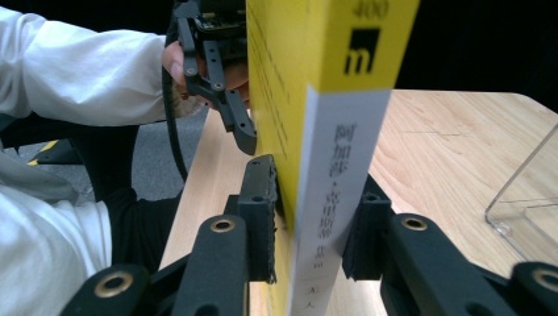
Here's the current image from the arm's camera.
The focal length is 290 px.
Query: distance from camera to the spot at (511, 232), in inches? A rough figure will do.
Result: 11in or so.
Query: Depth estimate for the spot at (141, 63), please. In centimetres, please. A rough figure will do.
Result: 31cm.
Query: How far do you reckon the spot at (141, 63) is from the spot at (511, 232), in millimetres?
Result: Roughly 420mm.
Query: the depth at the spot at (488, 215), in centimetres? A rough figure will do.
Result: The camera is 29cm from the spot at (488, 215).
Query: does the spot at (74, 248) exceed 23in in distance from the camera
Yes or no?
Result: No.
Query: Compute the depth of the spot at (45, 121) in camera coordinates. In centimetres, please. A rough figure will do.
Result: 39cm, roughly.
